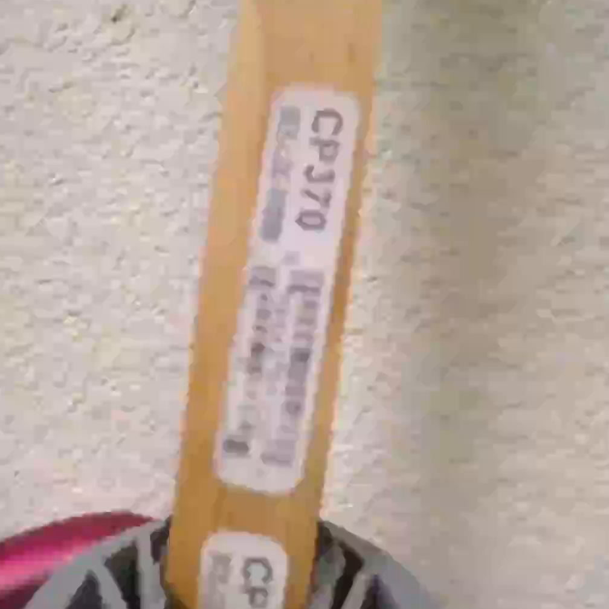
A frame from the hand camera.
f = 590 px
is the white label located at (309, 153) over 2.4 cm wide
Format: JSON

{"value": false}

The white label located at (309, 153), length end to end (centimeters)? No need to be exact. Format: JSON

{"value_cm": 5}

